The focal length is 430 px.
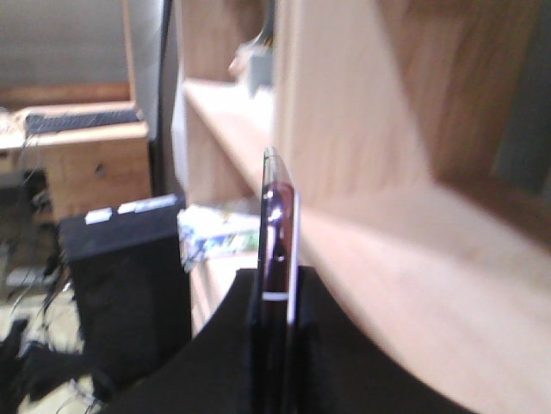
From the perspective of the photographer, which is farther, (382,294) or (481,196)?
(481,196)

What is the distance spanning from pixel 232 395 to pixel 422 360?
26.3 cm

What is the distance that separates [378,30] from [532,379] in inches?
12.62

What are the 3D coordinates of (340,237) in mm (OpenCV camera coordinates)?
(65, 44, 424)

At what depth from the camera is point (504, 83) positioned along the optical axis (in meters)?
0.515

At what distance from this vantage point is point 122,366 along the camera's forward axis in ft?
4.729

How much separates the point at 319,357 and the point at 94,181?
6.351 ft

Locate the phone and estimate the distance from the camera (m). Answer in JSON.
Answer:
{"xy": [277, 226], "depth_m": 0.112}

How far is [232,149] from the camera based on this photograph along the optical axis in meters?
0.591

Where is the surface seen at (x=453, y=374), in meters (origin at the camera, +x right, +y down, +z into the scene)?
(0.115, 0.118, 0.279)

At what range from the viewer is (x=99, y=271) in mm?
1267

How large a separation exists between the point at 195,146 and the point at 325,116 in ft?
2.192

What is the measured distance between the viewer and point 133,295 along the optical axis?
4.447ft

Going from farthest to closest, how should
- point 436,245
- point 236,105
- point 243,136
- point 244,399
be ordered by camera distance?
point 236,105, point 243,136, point 436,245, point 244,399

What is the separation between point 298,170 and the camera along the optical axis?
45.1 centimetres

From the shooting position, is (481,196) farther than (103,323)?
No

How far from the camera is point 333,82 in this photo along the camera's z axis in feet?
1.387

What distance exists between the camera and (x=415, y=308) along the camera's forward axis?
333 millimetres
